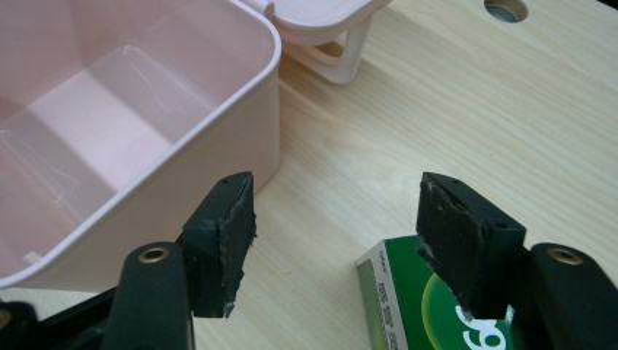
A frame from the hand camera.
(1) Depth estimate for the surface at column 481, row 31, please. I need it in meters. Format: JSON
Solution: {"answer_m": 0.339}
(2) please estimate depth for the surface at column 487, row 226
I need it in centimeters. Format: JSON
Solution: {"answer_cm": 7.0}
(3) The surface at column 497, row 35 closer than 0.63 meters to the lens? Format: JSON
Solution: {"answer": true}
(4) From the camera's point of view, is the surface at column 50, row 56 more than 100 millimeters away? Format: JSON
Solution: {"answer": true}
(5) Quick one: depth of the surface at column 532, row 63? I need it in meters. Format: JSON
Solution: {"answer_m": 0.324}
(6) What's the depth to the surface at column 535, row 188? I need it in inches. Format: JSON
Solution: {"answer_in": 10.4}
